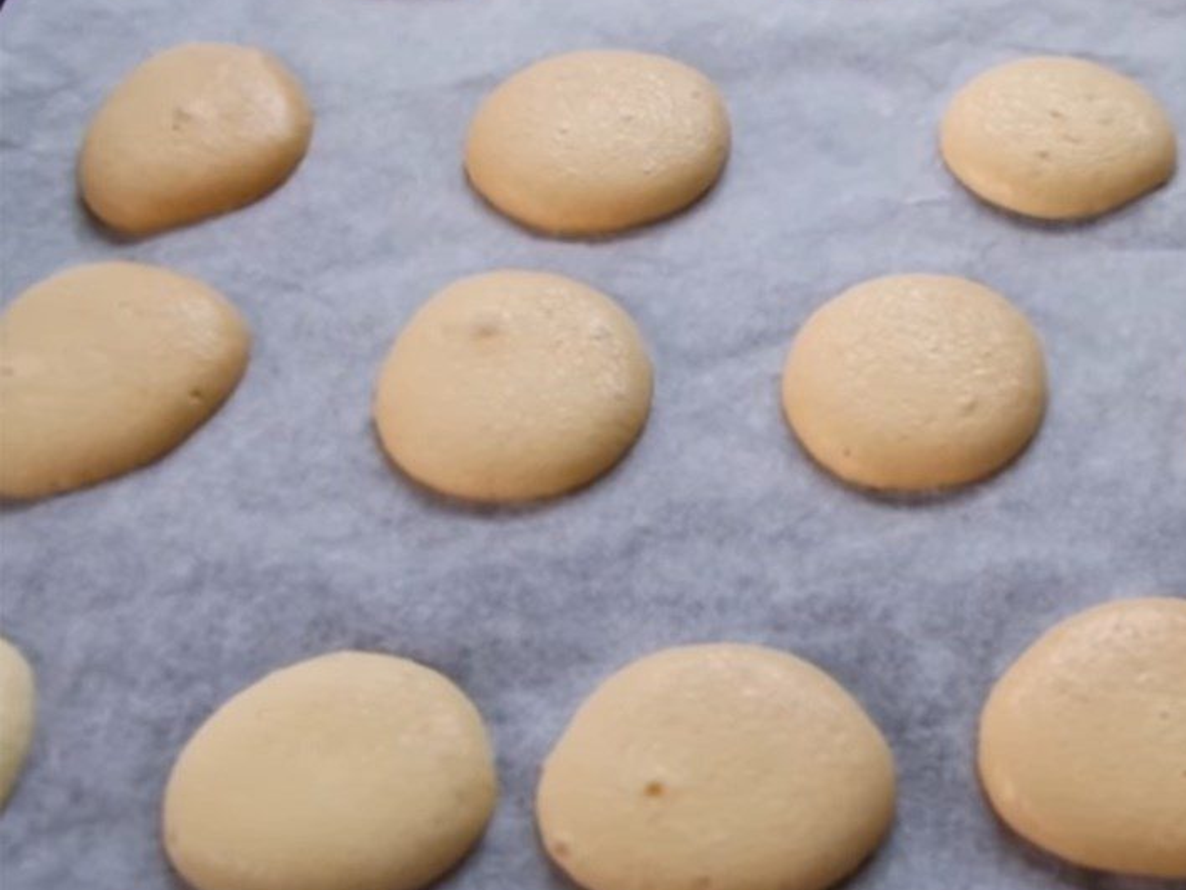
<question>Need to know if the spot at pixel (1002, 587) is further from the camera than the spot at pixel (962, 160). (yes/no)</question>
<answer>no</answer>
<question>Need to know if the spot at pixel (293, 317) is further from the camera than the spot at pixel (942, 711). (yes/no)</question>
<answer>yes</answer>
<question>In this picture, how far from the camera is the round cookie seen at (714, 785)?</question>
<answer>14.7 inches</answer>
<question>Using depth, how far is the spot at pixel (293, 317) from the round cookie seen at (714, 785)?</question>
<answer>4.8 inches</answer>
